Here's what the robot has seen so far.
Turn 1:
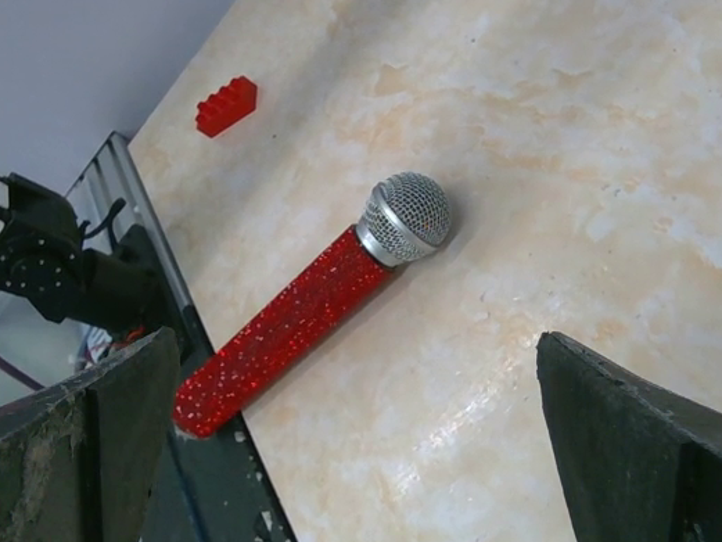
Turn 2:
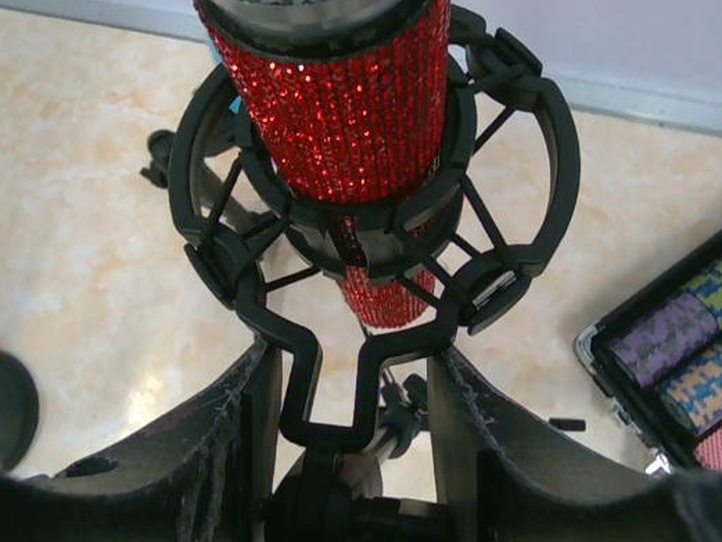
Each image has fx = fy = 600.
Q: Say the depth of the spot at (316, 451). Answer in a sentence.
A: Its depth is about 123 millimeters.
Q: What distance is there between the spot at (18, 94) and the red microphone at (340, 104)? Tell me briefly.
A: Somewhere around 567 millimeters.
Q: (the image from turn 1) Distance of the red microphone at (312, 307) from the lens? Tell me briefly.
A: About 368 millimeters from the camera.
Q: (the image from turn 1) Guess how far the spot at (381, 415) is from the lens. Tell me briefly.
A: Approximately 346 millimeters.
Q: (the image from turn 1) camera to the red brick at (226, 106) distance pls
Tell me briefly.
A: Approximately 563 millimeters.
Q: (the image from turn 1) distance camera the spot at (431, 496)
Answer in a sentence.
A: It's 309 millimeters away.
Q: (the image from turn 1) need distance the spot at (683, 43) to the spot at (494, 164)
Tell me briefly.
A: ~118 millimeters
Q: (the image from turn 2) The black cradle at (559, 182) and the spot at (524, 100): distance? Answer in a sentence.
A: They're about 24 millimeters apart.
